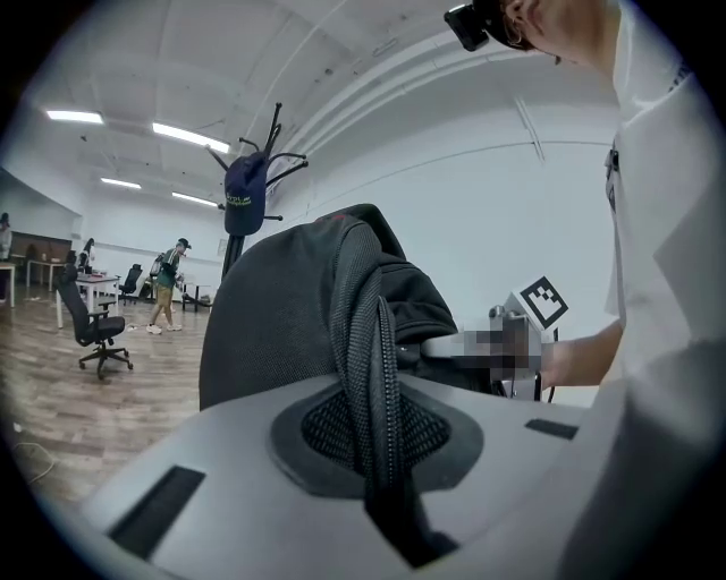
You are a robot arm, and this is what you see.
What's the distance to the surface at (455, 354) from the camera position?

6.9 in.

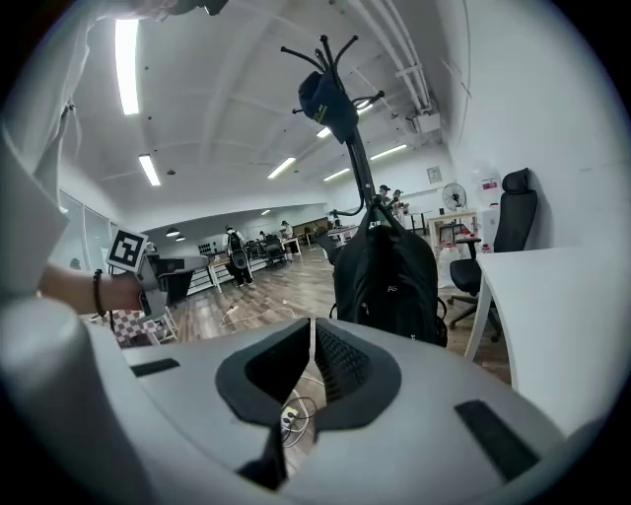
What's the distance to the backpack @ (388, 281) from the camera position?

14.3 in.

